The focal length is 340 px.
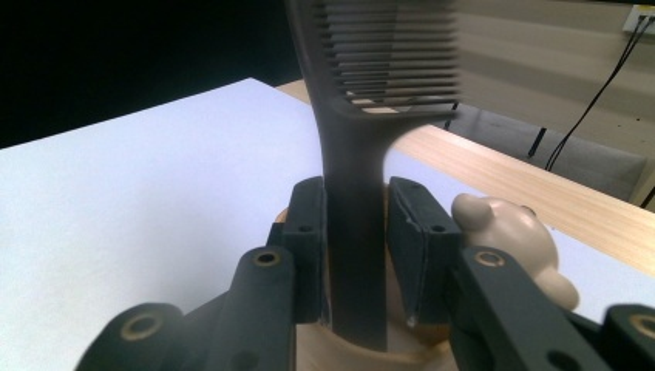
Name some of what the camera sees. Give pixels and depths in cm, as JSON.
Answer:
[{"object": "comb handle", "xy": [356, 232], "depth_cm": 9.5}]

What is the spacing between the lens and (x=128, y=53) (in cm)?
45.4

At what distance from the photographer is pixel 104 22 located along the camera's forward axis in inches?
16.34

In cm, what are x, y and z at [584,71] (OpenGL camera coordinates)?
(81.0, 35.5, -104.6)

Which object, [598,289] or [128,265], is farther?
[128,265]

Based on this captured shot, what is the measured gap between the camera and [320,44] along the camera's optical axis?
91 mm

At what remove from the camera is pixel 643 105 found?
3.214ft

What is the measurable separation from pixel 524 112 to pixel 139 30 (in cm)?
126.2

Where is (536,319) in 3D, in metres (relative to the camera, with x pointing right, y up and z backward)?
(0.033, -0.021, -0.052)

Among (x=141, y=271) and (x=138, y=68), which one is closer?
(x=141, y=271)

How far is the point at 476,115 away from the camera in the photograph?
1916 mm

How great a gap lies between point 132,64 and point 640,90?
128.9 centimetres

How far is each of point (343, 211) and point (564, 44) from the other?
1.299 m

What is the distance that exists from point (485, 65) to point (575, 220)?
120.7cm

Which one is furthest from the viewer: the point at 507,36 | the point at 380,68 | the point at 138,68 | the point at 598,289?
the point at 507,36

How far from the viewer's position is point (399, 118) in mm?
90

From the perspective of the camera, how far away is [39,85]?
38.5 centimetres

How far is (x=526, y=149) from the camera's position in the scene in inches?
62.84
